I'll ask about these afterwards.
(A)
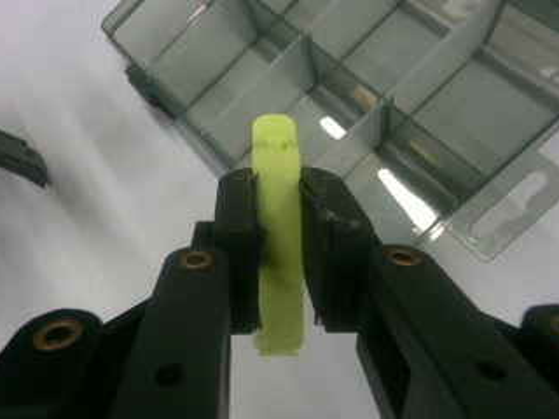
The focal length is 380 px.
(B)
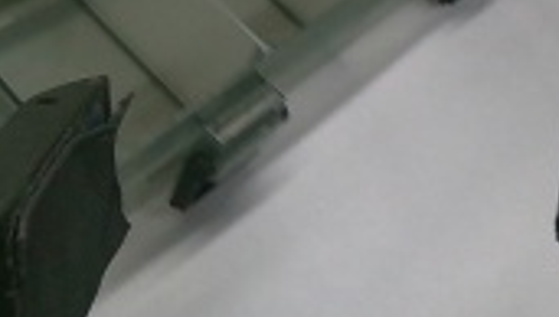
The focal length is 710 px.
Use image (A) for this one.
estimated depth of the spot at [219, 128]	174 mm
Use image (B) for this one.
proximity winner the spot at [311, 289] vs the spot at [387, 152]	The spot at [311, 289]
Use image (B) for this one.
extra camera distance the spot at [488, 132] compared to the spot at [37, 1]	28 mm
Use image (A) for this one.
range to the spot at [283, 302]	95 mm
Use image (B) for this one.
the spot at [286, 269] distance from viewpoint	175 mm
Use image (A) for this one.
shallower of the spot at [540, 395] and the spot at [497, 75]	The spot at [540, 395]
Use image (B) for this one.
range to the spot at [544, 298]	193 mm
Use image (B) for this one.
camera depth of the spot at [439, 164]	205 mm
